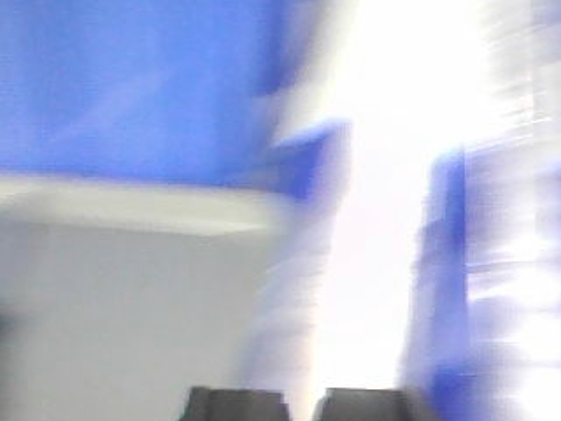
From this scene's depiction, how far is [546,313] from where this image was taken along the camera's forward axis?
362 mm

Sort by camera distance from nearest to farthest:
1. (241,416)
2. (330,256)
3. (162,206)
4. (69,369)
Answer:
(241,416) → (69,369) → (330,256) → (162,206)

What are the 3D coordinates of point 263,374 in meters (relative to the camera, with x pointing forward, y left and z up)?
(0.323, 0.006, -0.061)

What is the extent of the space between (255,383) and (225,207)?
0.377 feet

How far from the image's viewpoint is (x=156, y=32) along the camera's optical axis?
1.284 feet

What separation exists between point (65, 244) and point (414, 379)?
177 millimetres

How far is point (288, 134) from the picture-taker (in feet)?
1.351

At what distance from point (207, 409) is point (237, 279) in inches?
10.95

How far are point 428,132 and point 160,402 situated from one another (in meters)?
0.200

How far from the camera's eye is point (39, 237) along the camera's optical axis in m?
0.409

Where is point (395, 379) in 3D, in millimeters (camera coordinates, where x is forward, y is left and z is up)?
(317, -42, -62)

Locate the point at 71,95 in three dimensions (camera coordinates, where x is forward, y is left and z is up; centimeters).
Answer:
(41.5, 9.9, 5.4)

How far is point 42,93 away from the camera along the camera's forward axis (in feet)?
1.365

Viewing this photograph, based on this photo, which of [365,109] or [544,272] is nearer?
[544,272]

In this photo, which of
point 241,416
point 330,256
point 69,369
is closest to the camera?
point 241,416

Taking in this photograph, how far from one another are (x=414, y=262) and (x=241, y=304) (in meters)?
0.076

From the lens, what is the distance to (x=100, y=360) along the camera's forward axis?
336 millimetres

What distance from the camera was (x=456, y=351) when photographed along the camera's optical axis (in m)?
0.342

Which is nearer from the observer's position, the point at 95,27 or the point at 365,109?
the point at 95,27

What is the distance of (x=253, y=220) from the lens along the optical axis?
410mm

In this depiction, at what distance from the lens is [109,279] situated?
0.381 metres

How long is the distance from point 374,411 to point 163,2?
0.311m

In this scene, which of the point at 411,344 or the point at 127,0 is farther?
the point at 127,0
